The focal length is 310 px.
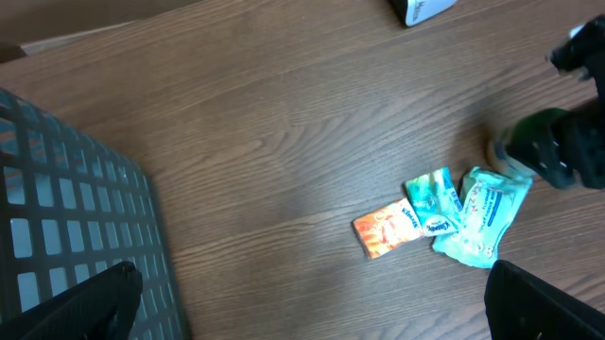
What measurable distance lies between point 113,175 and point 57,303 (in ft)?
1.009

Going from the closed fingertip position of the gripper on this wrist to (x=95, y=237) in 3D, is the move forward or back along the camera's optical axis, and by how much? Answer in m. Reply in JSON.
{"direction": "forward", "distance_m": 0.169}

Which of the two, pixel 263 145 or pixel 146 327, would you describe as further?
pixel 263 145

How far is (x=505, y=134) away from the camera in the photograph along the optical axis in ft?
1.178

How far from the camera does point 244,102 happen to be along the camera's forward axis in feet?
1.492

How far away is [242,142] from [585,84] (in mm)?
476

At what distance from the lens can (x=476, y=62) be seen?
1.411 feet

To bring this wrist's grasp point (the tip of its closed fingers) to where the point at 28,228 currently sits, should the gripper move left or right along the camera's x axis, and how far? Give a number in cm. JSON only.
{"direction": "left", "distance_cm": 17.9}

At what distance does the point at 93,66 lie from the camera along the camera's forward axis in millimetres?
491

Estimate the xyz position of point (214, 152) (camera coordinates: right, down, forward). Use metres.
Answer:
(-0.130, -0.027, 0.446)

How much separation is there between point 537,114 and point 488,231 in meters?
0.143

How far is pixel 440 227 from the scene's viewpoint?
0.371 meters

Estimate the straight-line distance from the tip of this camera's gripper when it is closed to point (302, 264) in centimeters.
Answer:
32.6

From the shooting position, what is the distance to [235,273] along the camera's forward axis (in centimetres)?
41.5

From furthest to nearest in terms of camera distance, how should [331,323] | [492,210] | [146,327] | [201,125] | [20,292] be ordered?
[201,125] → [331,323] → [492,210] → [20,292] → [146,327]

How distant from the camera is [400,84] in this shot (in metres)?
0.436

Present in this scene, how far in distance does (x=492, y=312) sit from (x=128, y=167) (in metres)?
0.393

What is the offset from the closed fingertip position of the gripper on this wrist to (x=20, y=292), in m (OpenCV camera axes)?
(-0.167, 0.038, 0.085)

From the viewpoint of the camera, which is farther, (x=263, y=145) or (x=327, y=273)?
(x=263, y=145)

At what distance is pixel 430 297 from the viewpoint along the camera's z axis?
38.6 cm

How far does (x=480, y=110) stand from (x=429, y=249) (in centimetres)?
20.2

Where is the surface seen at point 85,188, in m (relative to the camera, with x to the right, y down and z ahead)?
(-0.196, 0.016, 0.273)

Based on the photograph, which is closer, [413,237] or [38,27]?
[413,237]

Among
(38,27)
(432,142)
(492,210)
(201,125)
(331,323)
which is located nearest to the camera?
(492,210)

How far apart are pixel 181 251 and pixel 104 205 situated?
0.510ft

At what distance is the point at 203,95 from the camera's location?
1.519 ft

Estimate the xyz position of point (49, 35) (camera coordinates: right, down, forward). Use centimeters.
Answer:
(-44.0, -23.5, 52.6)
